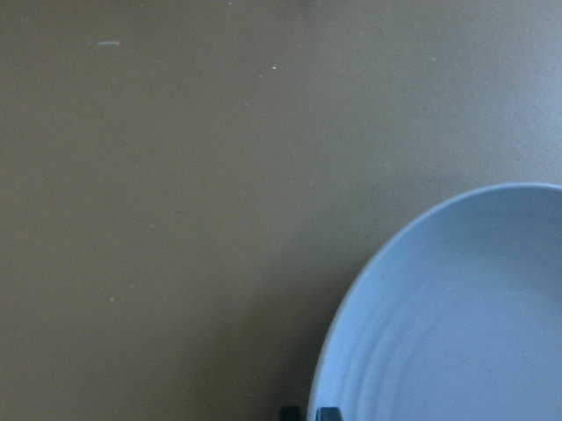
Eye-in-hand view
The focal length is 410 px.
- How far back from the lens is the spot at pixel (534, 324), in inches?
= 7.5
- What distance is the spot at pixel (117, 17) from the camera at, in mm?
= 188
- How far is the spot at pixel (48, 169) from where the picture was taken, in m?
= 0.165
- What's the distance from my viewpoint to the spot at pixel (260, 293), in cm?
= 17.2
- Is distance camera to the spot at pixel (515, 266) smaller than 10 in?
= Yep
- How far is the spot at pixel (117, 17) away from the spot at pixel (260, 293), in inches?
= 5.6
